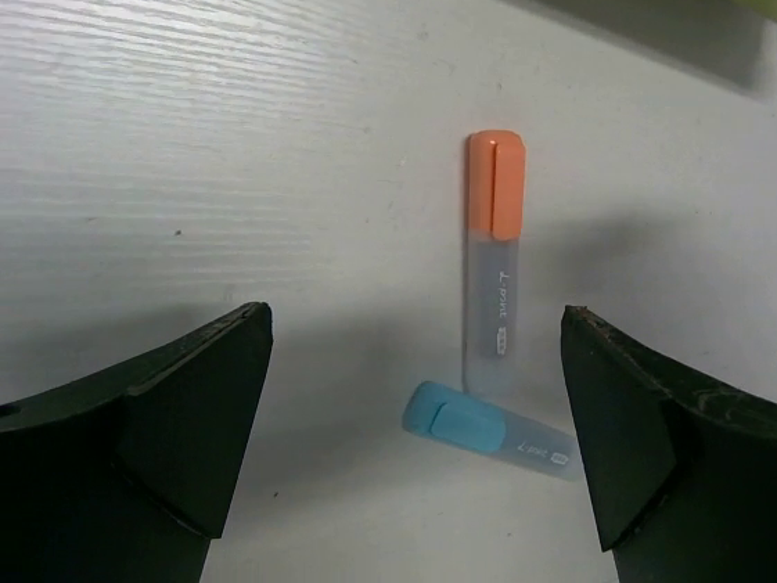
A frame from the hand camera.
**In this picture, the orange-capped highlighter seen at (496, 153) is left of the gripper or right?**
right

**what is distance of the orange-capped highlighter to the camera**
220 millimetres

